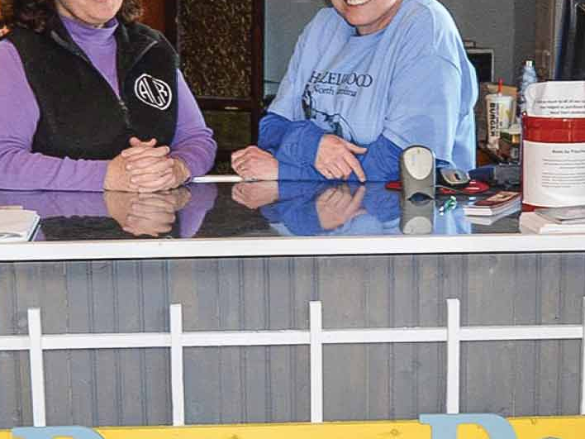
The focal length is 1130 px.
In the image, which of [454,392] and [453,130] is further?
[453,130]

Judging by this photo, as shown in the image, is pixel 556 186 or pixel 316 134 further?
pixel 316 134

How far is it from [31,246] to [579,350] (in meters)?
1.06

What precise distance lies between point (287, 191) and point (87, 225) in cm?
59

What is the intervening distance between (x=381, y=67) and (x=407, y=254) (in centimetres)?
79

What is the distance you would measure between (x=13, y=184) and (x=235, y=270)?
2.70ft

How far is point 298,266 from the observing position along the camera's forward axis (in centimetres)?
213

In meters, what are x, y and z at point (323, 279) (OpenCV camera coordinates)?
(0.06, 0.11, 2.14)

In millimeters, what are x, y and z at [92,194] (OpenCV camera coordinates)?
(-464, -57, 2598)

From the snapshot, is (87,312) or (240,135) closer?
(87,312)

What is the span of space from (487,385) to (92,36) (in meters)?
1.36

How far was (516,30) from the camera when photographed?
533cm

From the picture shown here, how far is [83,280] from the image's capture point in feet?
6.89

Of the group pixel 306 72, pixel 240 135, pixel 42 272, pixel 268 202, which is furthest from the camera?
pixel 240 135

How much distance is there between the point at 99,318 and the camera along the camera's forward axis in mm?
2124

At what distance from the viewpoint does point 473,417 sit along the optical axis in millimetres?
2167

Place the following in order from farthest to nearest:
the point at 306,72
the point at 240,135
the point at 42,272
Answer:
the point at 240,135
the point at 306,72
the point at 42,272

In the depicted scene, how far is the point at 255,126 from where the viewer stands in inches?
198

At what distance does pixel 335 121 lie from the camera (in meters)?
2.87

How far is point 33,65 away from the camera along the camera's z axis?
2770mm

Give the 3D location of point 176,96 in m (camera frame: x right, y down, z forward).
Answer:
(-0.31, -0.33, 2.99)

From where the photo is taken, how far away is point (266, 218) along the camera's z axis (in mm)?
2276

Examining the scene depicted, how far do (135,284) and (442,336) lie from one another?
1.94 ft
